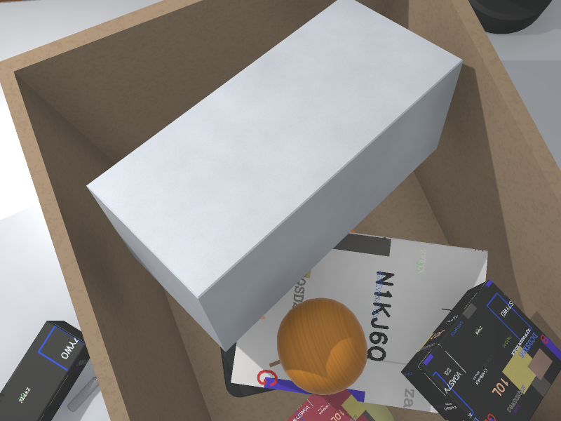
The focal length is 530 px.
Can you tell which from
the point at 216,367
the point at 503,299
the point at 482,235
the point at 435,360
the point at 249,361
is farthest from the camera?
the point at 216,367

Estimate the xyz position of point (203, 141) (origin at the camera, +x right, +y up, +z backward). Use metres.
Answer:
(-0.047, 0.042, -0.322)

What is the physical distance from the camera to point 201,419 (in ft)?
1.519

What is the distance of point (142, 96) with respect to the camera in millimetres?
436

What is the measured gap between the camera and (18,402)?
1.551 ft

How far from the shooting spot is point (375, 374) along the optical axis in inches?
15.07

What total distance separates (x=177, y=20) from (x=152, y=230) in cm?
15.5

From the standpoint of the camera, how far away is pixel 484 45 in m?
0.339

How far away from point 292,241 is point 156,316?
7.45 inches

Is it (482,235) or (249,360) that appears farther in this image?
(482,235)

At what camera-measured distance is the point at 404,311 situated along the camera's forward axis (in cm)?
38.9

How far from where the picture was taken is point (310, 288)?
1.286 ft

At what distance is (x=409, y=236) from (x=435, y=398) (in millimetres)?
221

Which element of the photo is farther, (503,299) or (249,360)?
(249,360)

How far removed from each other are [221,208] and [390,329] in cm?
17.0

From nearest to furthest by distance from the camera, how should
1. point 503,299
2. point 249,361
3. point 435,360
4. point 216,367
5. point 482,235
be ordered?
point 435,360
point 503,299
point 249,361
point 482,235
point 216,367

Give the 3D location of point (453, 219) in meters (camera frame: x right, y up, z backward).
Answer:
(0.161, -0.008, -0.493)

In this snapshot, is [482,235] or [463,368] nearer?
[463,368]

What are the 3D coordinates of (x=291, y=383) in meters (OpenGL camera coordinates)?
(0.008, -0.125, -0.383)

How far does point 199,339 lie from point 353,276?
19.7 cm

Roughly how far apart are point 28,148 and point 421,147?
0.882 feet

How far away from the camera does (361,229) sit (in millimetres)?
536

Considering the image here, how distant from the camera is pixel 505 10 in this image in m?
0.547
